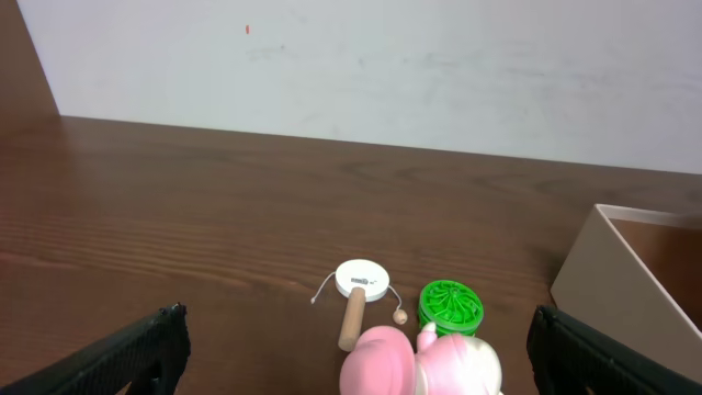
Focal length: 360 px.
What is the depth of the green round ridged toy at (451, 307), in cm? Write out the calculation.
True size ≈ 5.2 cm
Edges: (419, 307), (482, 307)
Size in pixels = 482 - 419 = 63 px
Distance from the camera = focal length * true size / size in pixels = 360 * 5.2 / 63 = 29.7 cm
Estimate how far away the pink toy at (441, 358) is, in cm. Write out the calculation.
True size ≈ 9.9 cm
Edges: (347, 358), (497, 358)
Size in pixels = 497 - 347 = 150 px
Distance from the camera = focal length * true size / size in pixels = 360 * 9.9 / 150 = 23.8 cm
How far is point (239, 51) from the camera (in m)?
0.550
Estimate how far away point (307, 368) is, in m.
0.261
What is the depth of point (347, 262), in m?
0.343
